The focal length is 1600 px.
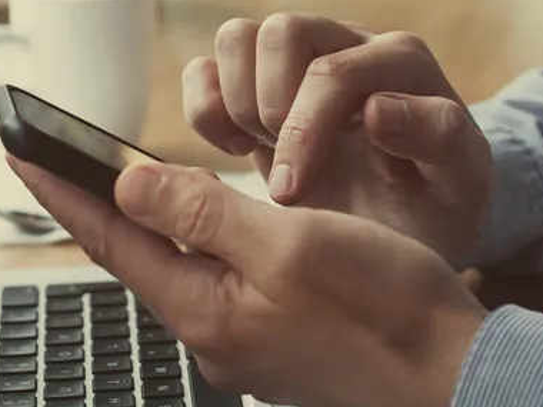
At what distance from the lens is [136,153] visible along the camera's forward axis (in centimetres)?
72

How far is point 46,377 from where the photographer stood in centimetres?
73

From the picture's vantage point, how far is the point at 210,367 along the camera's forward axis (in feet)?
2.04

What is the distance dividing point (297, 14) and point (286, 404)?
249mm

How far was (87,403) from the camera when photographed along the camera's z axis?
700mm

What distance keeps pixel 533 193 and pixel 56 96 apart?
33 centimetres

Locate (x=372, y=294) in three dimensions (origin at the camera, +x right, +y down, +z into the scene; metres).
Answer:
(0.04, 0.03, 0.61)

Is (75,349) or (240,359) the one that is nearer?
(240,359)

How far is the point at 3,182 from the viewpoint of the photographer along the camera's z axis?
40.6 inches

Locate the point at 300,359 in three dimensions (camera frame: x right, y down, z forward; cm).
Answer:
(1, 6, 61)

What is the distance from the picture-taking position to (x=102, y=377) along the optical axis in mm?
724

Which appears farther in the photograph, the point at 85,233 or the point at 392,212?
the point at 392,212

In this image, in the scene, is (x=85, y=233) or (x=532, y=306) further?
(x=532, y=306)

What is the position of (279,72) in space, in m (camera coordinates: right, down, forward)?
(0.00, -0.07, 0.80)

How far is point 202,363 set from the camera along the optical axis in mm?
626

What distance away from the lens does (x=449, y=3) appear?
148 cm

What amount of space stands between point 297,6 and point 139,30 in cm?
46

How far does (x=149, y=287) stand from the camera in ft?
2.04

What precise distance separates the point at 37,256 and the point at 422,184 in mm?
240

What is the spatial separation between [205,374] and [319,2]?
0.90 meters

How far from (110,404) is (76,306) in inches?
4.5
